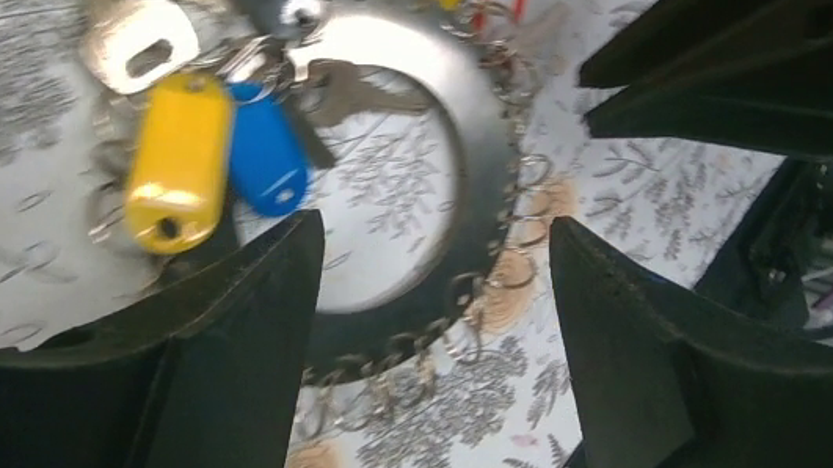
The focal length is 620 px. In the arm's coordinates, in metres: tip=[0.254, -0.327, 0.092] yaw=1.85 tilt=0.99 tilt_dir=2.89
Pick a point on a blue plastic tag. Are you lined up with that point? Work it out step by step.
Blue plastic tag: pixel (269, 165)
Spot straight below the gripper: (310, 194)
Gap right in the image: about -0.017 m
Gap up in the image: about 0.011 m
Image right, in the arm's axes = (cos(yaw), sin(yaw)) = (cos(1.85), sin(1.85)) = (-0.276, 0.961)
Image up, in the arm's axes = (-sin(yaw), cos(yaw)) = (-0.961, -0.276)
Move = gap right * image right + gap up * image up = -0.017 * (-0.276, 0.961) + 0.011 * (-0.961, -0.276) = (-0.006, -0.019) m
Target = tip + move = (0.254, -0.327) + (-0.006, -0.019) = (0.248, -0.346) m
Length of the move = sqrt((-0.006)^2 + (-0.019)^2) = 0.01992 m
Lined up (within 0.02 m)? 0.01992 < 0.02, so yes
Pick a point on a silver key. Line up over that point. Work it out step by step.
Silver key: pixel (349, 95)
Spot straight below the gripper: (310, 194)
Gap right in the image: about 0.014 m
Gap up in the image: about 0.032 m
Image right, in the arm's axes = (cos(yaw), sin(yaw)) = (cos(1.85), sin(1.85)) = (-0.276, 0.961)
Image up, in the arm's axes = (-sin(yaw), cos(yaw)) = (-0.961, -0.276)
Move = gap right * image right + gap up * image up = 0.014 * (-0.276, 0.961) + 0.032 * (-0.961, -0.276) = (-0.035, 0.005) m
Target = tip + move = (0.254, -0.327) + (-0.035, 0.005) = (0.219, -0.322) m
Length of the move = sqrt((-0.035)^2 + 0.005^2) = 0.035 m
Lined up before moving (within 0.02 m)? 0.035 >= 0.02, so no
